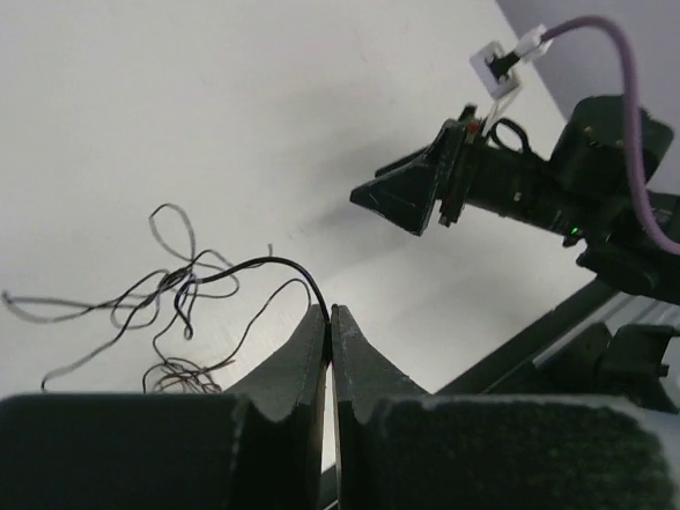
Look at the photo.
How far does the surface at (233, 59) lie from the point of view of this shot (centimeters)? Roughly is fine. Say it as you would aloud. fifty-four centimetres
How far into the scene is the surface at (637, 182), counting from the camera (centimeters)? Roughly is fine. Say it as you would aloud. thirty centimetres
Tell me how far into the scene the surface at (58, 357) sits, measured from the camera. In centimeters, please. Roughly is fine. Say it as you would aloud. forty centimetres
